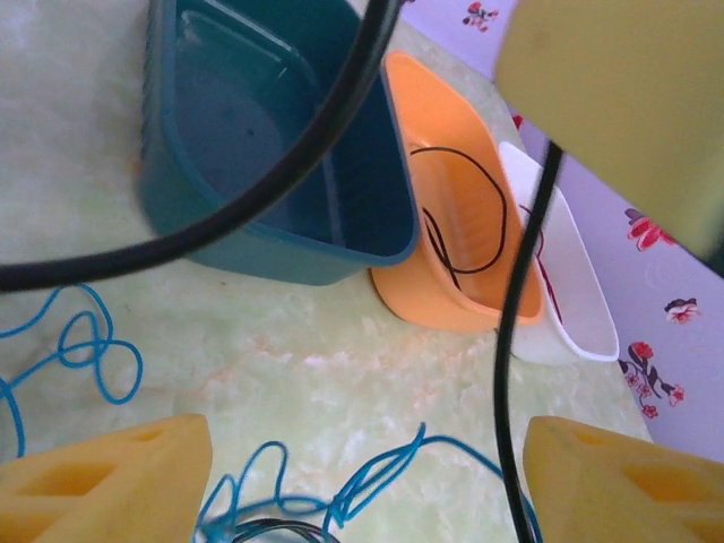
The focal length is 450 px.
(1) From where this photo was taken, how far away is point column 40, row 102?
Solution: 21.5 centimetres
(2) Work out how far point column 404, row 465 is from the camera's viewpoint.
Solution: 28.4 centimetres
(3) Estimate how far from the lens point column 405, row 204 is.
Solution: 29.1 centimetres
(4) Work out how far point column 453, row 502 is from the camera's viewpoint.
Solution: 30.1 centimetres
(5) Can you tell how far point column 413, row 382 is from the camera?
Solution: 32.3 centimetres
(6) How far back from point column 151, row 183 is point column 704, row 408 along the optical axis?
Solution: 43.5 centimetres
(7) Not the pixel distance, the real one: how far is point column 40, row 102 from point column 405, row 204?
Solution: 20.4 centimetres
